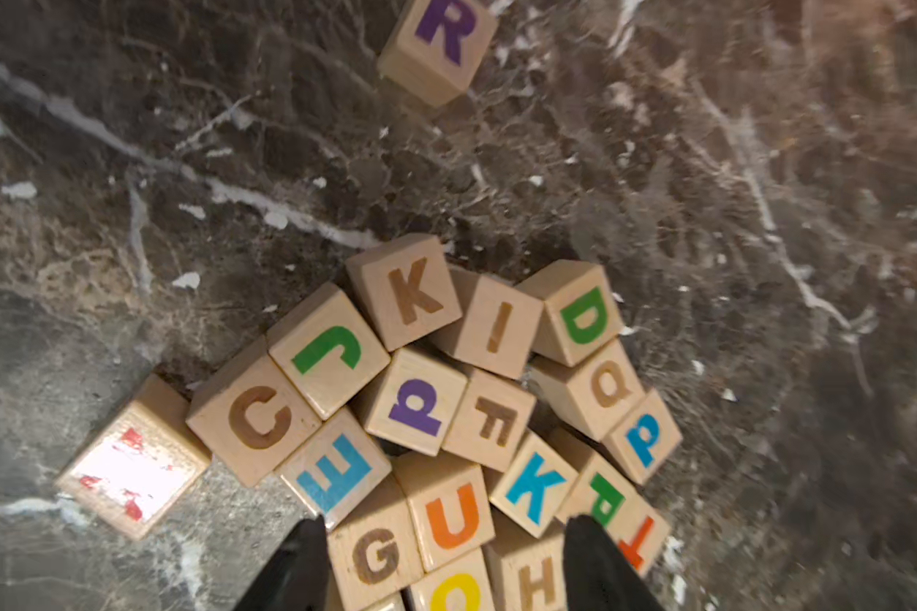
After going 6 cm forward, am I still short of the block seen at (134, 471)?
no
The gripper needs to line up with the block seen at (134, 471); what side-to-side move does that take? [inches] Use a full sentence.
Lining my fingers up with the block seen at (134, 471) takes a sideways move of 3 in left.
